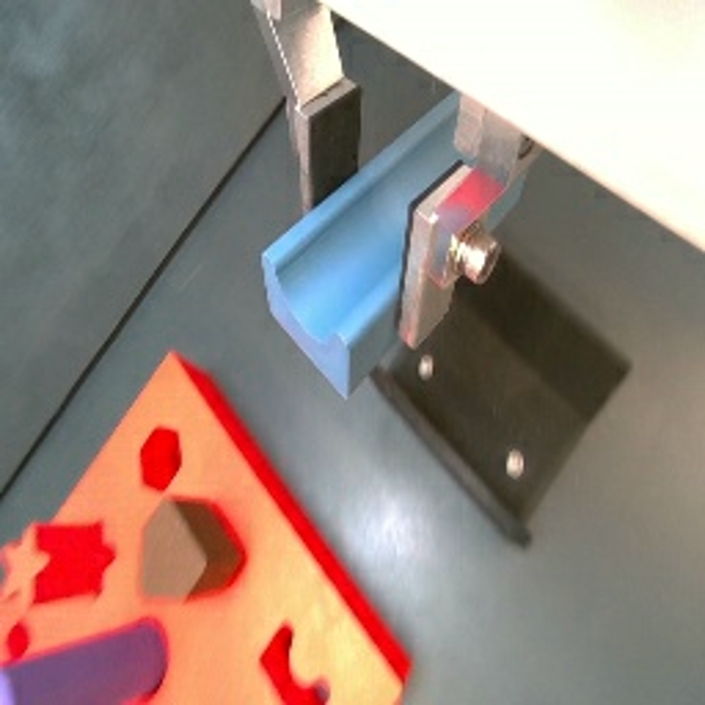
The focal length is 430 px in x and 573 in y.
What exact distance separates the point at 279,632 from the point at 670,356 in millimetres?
284

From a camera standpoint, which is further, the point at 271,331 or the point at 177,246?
the point at 177,246

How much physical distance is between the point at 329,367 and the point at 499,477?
0.184 meters

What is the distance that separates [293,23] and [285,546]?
214mm

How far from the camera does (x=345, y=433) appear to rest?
321 mm

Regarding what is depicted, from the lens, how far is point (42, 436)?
39.4cm

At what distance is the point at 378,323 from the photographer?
0.451ft

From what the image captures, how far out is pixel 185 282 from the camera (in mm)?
388

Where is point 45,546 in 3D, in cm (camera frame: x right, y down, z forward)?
(-17.9, 8.6, 25.6)

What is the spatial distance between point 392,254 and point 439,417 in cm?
16.5

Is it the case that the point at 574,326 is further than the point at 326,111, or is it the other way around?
the point at 574,326

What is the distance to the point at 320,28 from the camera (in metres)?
0.133

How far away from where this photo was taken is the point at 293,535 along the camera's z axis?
265 millimetres

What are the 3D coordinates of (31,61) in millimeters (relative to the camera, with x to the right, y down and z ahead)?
(-238, -168, 326)

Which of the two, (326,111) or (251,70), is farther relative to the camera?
(251,70)

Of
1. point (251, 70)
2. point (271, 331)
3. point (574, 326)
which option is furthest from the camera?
point (251, 70)

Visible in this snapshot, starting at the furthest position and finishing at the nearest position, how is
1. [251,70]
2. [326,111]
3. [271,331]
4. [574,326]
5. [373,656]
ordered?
[251,70] → [271,331] → [574,326] → [373,656] → [326,111]

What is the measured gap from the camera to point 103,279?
0.376 metres

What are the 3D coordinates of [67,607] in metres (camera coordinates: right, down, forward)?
(-0.191, 0.130, 0.294)

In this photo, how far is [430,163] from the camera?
175 mm

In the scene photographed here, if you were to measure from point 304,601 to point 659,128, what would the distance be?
0.811 feet

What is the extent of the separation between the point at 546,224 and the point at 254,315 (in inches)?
9.20

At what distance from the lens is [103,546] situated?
29.1cm
